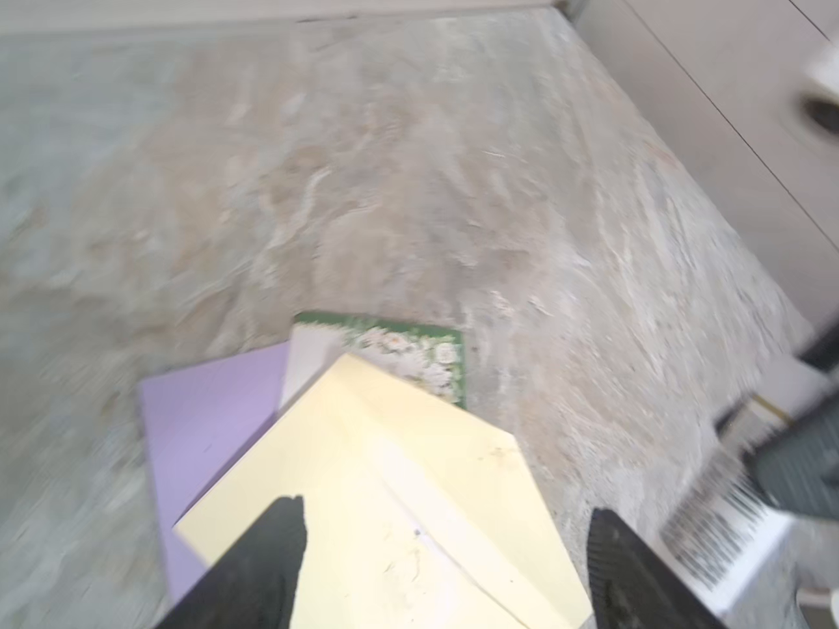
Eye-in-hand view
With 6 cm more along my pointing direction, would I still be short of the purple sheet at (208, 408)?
Yep

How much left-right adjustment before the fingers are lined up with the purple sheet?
Left 14.1 cm

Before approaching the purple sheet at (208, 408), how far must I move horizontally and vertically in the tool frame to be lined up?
Left 14.1 cm / down 10.3 cm

